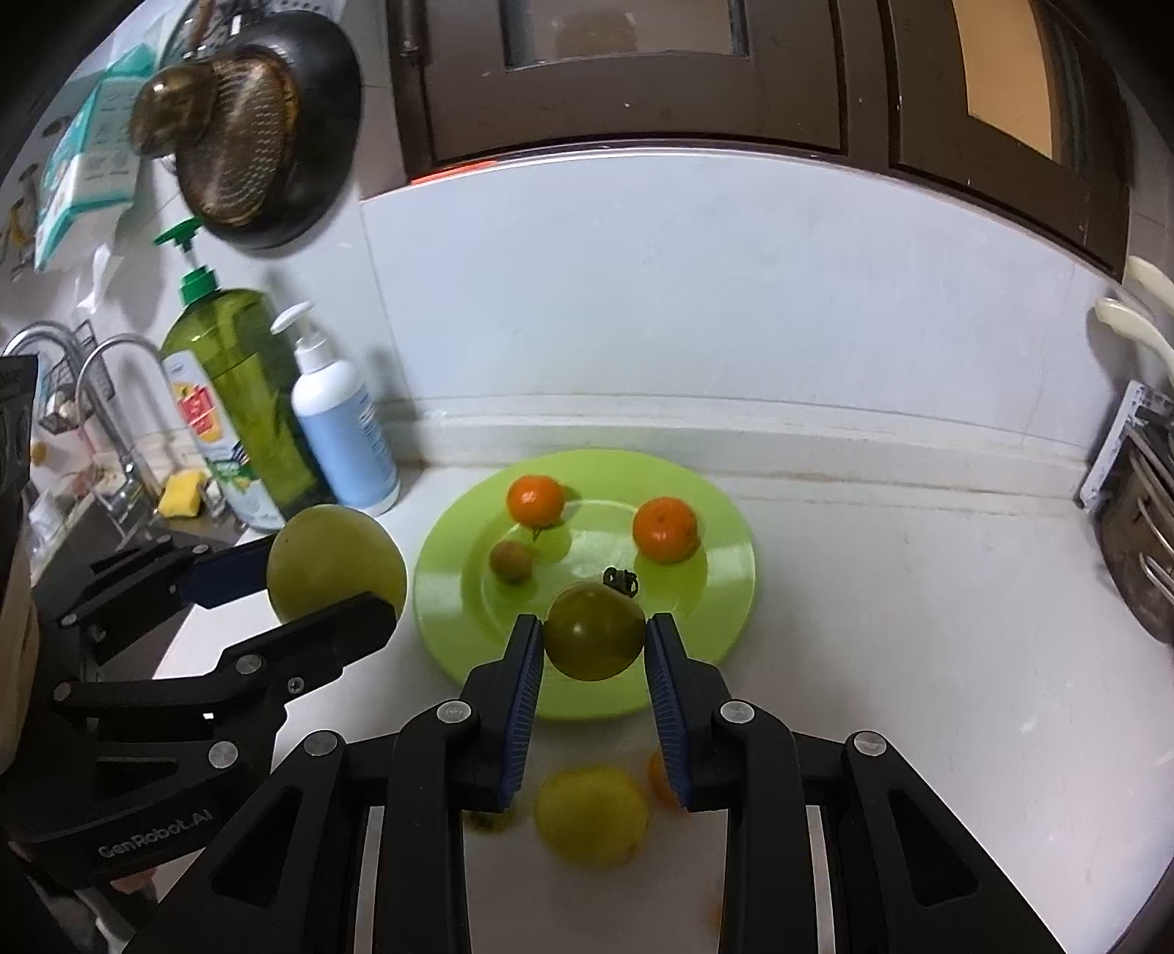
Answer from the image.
> Split the photo with one vertical cut so the green dish soap bottle at [230, 376] and the round orange at [536, 498] land in different parts: is the green dish soap bottle at [230, 376] in the left or right part?
left
> Suppose the picture is rotated 270 degrees counterclockwise. Is the green dish soap bottle at [230, 376] then in the bottom or top half?
top
